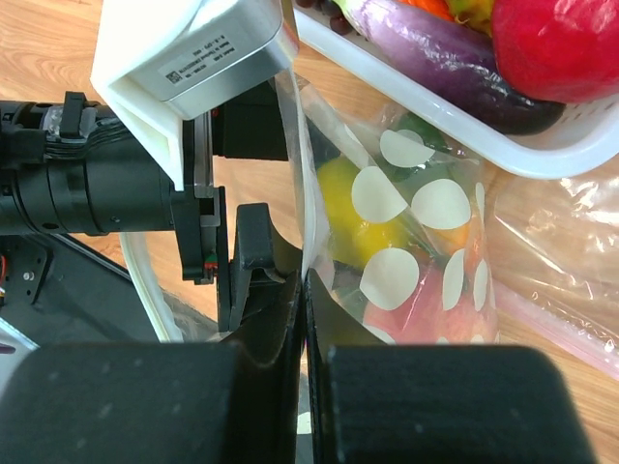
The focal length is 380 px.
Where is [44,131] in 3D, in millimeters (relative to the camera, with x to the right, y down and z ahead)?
(-98, -37, 139)

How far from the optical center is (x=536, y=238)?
265 millimetres

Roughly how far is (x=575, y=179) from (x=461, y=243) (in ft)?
0.46

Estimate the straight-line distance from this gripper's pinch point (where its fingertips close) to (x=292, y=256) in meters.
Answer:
0.01

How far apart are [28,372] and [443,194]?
18.3 cm

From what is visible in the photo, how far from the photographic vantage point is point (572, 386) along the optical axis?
0.852ft

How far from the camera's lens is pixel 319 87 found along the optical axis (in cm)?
32.7

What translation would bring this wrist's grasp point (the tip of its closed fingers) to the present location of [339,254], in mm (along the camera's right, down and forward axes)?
(17, -9, 21)

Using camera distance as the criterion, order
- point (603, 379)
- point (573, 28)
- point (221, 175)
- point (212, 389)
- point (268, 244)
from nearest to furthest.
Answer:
1. point (212, 389)
2. point (268, 244)
3. point (573, 28)
4. point (603, 379)
5. point (221, 175)

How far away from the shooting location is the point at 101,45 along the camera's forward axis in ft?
0.30

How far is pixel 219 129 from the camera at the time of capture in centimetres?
18.1

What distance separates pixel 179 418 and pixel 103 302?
1.400ft

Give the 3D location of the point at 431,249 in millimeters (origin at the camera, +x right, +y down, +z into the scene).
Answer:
(60, 9, 177)

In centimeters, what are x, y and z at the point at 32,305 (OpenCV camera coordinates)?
(-31.8, 8.8, 43.1)

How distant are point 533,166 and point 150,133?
17.0 centimetres

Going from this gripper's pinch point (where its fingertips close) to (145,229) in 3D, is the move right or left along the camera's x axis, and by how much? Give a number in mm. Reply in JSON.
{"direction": "left", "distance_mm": 69}

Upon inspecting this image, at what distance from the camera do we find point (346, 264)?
0.556 feet

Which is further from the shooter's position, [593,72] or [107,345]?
[593,72]

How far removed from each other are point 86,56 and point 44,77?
68mm

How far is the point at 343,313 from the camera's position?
0.10 metres

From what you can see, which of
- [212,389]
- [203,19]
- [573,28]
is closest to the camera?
[212,389]

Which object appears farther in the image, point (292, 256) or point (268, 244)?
point (292, 256)

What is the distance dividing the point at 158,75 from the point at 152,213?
0.07m

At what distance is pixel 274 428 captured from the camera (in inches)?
2.42

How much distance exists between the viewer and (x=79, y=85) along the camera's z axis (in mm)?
425

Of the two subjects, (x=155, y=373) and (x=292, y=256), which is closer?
(x=155, y=373)

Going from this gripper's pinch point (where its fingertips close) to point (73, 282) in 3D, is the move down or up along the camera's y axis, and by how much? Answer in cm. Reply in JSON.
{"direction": "down", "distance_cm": 3.8}
